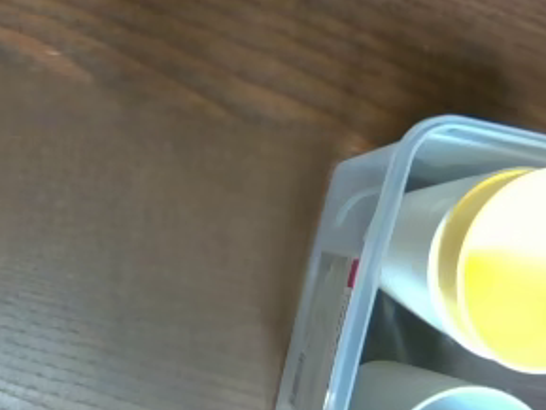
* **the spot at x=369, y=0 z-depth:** 13.7 inches
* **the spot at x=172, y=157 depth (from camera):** 12.5 inches
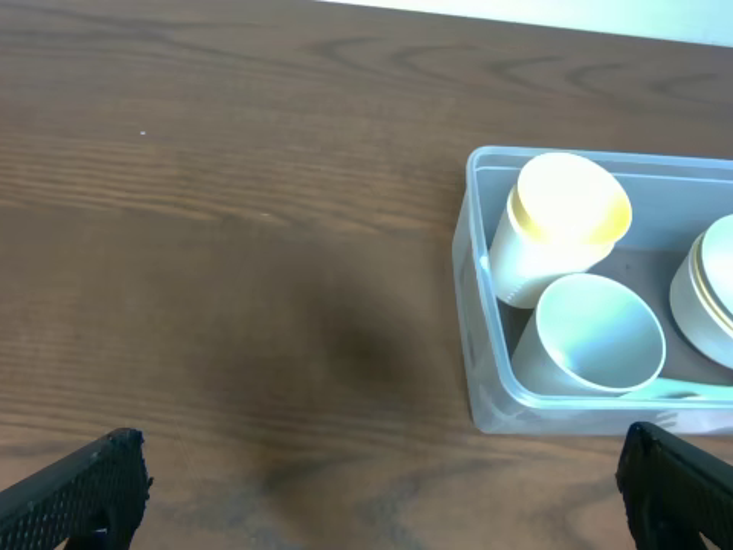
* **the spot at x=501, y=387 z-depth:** 10.2 inches
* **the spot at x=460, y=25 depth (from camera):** 23.8 inches
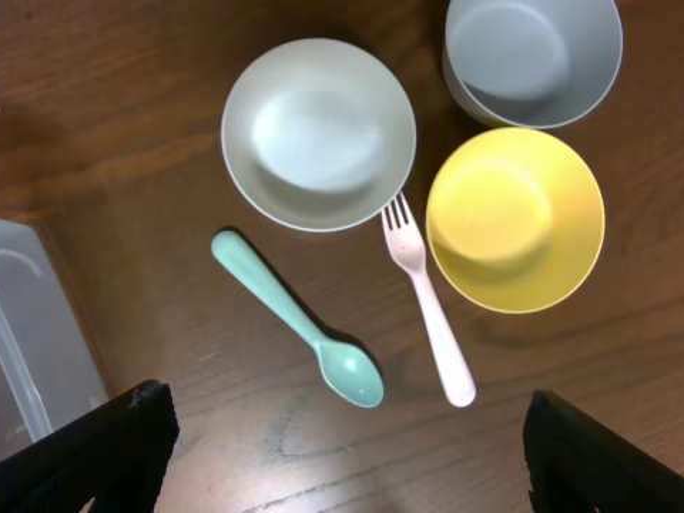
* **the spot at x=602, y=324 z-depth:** 13.6 inches
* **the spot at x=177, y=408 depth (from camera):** 12.6 inches
